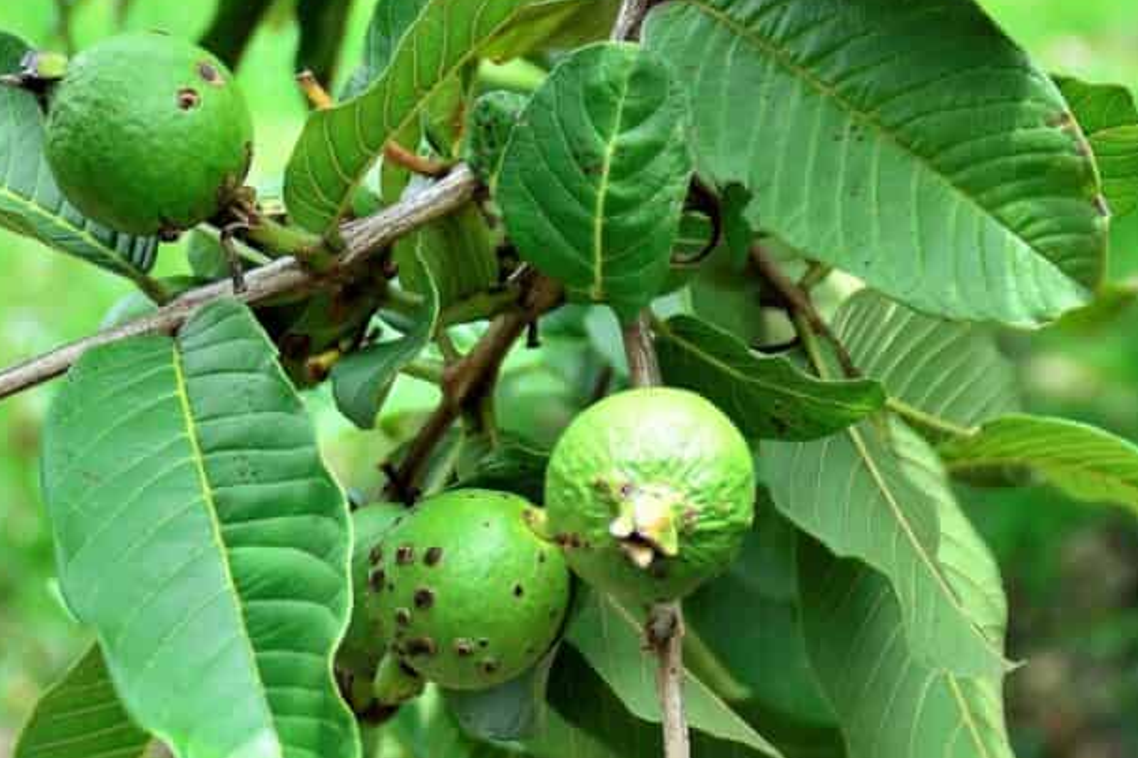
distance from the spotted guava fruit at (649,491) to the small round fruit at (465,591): 39 mm
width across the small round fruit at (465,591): 38 mm
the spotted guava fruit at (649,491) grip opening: 39 mm
